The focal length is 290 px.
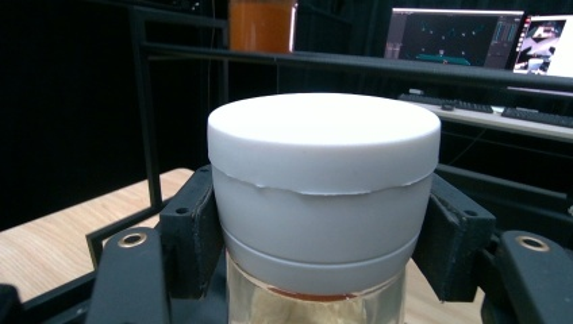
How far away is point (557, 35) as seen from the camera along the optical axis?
1265 mm

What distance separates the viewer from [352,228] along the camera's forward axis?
0.205 ft

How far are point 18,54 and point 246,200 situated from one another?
1.205 meters

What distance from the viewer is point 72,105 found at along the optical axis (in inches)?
41.61

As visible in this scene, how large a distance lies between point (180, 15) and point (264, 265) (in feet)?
0.987

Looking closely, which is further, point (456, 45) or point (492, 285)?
point (456, 45)

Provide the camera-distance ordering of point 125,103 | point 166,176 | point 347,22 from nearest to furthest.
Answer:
point 166,176
point 125,103
point 347,22

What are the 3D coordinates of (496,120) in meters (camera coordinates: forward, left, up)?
(1.130, -0.816, 0.159)

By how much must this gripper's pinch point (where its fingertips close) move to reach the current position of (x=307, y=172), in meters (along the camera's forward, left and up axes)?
(-0.055, 0.005, 0.005)

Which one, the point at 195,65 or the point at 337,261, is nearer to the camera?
the point at 337,261

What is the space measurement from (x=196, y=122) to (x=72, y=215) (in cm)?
118.8

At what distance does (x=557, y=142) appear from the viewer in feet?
3.825

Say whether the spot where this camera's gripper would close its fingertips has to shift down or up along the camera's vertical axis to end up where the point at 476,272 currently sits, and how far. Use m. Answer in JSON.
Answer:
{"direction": "down", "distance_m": 0.020}

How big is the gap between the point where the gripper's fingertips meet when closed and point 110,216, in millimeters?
447

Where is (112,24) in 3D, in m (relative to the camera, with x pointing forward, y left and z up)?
(1.097, 0.652, 0.516)

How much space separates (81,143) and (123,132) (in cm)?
17.0

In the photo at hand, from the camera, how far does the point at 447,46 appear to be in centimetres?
153.8

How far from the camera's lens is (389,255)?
69 mm

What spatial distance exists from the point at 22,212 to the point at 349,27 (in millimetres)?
1921

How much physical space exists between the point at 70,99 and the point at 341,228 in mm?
1282

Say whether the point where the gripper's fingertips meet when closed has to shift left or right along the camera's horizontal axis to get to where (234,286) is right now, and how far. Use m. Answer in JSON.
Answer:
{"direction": "left", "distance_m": 0.023}

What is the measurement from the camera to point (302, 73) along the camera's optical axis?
163.2 centimetres

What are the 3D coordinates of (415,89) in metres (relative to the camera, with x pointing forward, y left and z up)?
(1.648, -0.728, 0.406)

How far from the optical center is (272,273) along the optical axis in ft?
0.229

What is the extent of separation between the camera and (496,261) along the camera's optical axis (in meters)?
0.064

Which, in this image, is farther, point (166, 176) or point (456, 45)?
point (456, 45)

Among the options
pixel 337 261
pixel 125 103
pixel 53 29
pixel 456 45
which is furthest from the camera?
pixel 456 45
